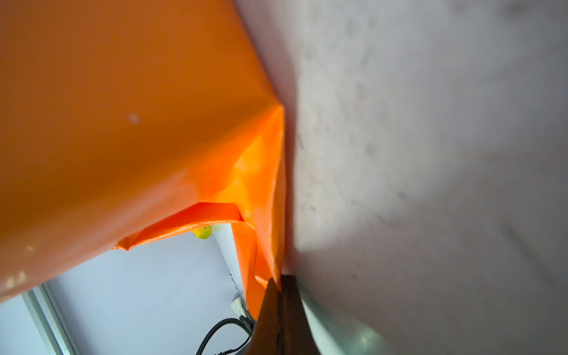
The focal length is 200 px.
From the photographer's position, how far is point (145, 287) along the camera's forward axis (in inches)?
21.76

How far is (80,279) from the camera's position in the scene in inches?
19.54

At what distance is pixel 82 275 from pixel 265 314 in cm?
67.8

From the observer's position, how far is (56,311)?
1.562 ft

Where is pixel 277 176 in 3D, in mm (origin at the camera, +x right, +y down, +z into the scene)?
(-1, 1, 63)

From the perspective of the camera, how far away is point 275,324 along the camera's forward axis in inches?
2.58

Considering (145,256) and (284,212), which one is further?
(145,256)

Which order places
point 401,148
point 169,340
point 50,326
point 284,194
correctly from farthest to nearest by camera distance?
point 169,340 > point 50,326 > point 284,194 > point 401,148

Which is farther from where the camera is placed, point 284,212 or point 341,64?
point 284,212

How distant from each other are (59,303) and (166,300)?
230 millimetres

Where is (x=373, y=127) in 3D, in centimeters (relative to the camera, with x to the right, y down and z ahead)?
(1.6, -0.7, 3.5)

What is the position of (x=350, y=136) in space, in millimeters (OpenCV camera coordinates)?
(14, -6, 39)

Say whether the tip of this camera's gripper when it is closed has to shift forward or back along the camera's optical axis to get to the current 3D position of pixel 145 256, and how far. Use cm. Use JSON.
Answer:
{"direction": "forward", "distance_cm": 45.5}

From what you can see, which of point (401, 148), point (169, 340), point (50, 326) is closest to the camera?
point (401, 148)

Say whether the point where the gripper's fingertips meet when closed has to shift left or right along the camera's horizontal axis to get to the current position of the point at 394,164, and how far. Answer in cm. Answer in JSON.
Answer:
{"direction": "right", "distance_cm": 2.1}

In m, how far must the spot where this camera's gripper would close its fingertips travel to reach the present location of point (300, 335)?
0.03

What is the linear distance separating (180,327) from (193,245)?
230mm

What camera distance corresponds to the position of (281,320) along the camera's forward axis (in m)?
0.07

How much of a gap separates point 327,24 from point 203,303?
75.0cm

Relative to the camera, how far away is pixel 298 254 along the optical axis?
81 millimetres

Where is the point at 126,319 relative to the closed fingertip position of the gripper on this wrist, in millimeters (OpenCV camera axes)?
(-414, 325, 445)

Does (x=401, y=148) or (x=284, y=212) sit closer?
(x=401, y=148)

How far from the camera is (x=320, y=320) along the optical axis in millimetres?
88

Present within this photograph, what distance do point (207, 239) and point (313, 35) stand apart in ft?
2.16

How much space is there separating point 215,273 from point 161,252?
16.9 centimetres

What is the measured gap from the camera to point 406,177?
1.31 inches

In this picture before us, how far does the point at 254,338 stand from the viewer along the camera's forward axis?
61 mm
